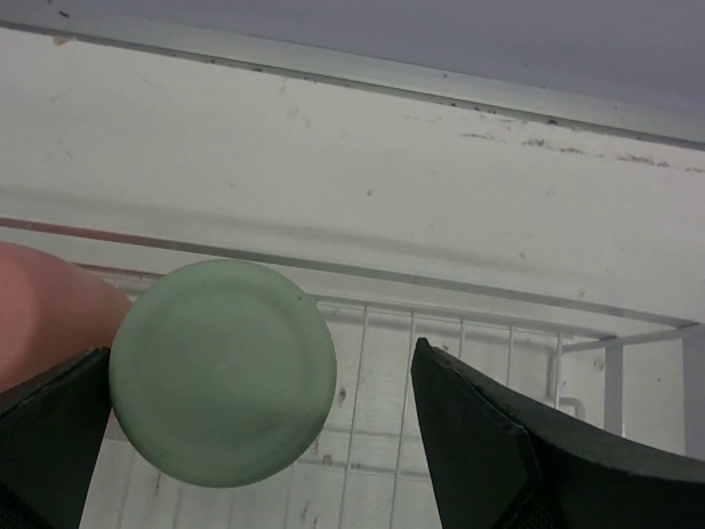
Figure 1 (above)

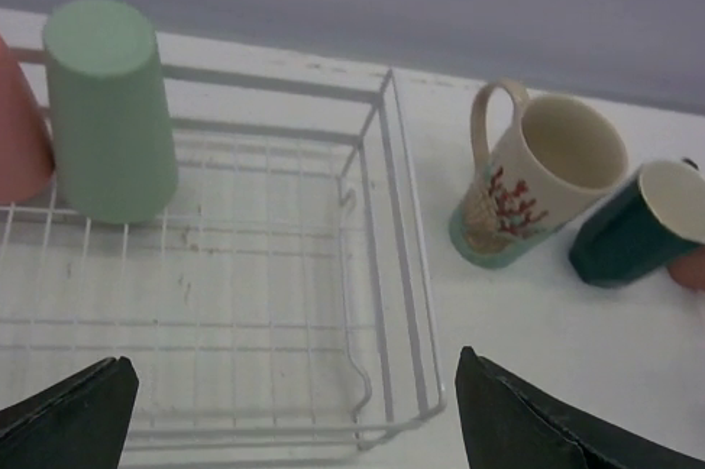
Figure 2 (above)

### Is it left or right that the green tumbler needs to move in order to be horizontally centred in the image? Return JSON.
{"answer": "right"}

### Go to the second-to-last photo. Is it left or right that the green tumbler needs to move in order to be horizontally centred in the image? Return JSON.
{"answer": "right"}

